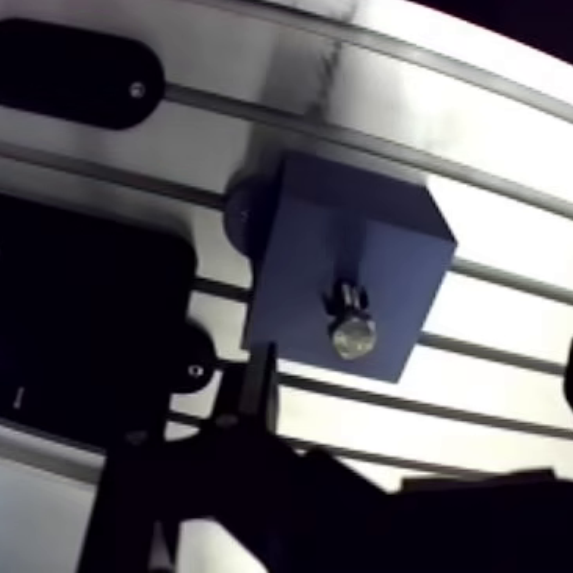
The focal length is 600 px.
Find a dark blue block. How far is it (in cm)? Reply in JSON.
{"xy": [360, 232], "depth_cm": 23.8}
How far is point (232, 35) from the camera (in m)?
0.26
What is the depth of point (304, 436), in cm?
38.1
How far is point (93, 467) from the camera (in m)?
0.40
